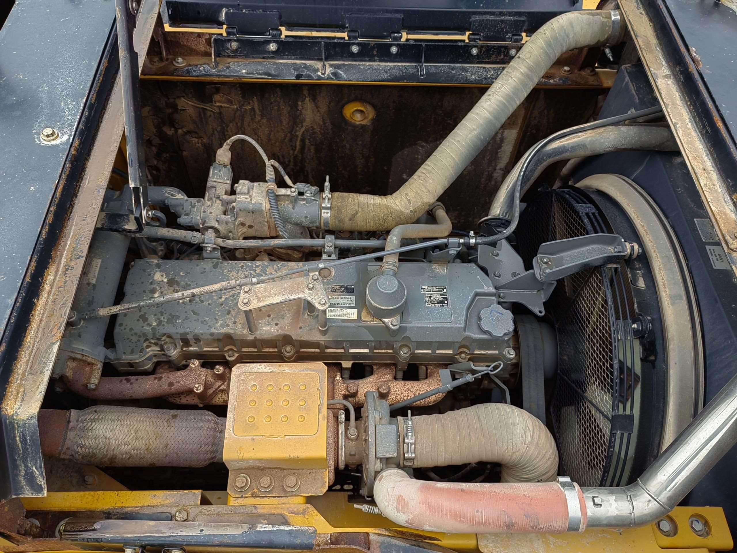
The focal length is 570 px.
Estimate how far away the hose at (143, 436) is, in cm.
117.8
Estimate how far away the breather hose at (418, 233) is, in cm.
135.0
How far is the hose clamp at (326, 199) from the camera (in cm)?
144.7
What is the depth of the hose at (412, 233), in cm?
135.0
